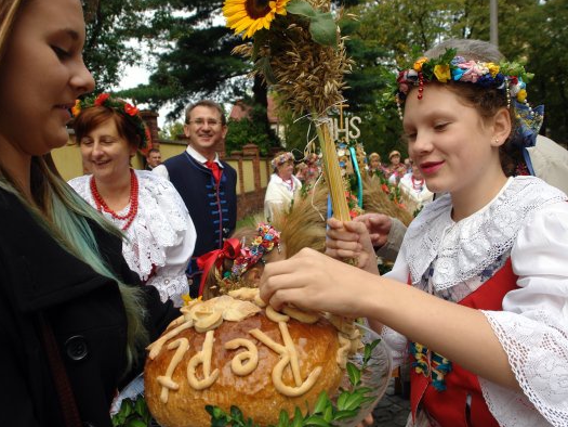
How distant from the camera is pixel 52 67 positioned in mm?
1147

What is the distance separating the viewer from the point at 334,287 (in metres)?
1.29

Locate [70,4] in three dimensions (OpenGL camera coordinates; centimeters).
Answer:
(-51, 50, -120)

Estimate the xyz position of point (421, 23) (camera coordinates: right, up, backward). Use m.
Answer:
(6.47, 8.94, -23.73)

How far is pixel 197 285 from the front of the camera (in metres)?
3.94

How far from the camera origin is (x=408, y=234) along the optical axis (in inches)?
81.6

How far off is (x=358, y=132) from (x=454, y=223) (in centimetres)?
236

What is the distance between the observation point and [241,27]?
4.84 ft

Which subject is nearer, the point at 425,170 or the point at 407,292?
the point at 407,292

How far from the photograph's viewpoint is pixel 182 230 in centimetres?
351

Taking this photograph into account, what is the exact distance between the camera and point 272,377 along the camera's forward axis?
128 centimetres

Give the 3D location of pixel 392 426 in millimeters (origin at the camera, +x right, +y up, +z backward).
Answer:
(907, -1784, -4226)

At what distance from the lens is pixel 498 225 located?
1574 mm

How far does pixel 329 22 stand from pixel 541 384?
3.82 feet

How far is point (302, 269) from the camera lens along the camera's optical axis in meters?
1.30

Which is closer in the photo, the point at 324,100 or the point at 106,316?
the point at 106,316

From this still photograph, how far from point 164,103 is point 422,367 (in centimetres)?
1844

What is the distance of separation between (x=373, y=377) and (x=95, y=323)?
2.58 feet

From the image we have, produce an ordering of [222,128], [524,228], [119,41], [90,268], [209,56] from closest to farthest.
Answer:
[90,268] < [524,228] < [222,128] < [119,41] < [209,56]

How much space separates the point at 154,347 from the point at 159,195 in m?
2.35

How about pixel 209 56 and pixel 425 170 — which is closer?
pixel 425 170

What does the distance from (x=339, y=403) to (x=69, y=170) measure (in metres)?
7.67

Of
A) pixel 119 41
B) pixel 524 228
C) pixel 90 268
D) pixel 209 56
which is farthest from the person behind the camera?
pixel 209 56
